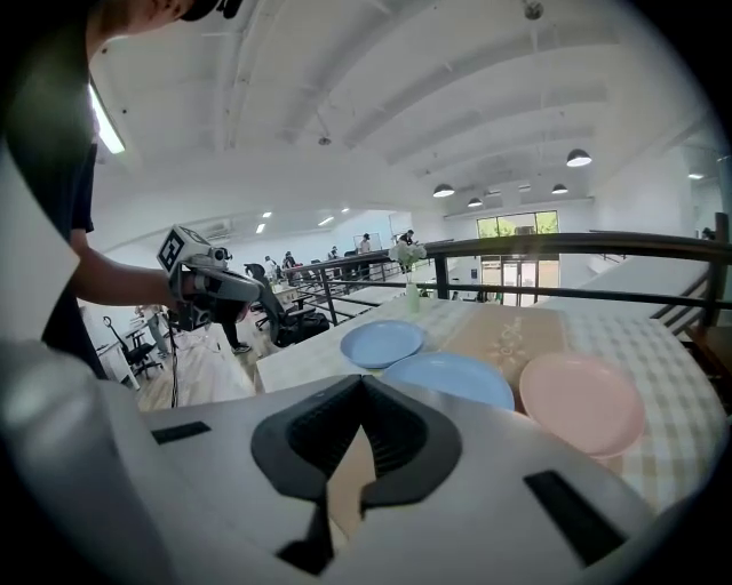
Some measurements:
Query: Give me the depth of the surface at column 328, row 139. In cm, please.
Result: 209.9 cm from the camera.
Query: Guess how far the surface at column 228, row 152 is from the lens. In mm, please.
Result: Maybe 2087 mm.
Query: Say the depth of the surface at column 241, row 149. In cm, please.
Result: It's roughly 220.1 cm from the lens.
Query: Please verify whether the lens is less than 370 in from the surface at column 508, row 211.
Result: yes
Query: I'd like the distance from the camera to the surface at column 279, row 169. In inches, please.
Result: 108.9 in from the camera.
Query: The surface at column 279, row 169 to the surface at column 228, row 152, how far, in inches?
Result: approx 40.8 in
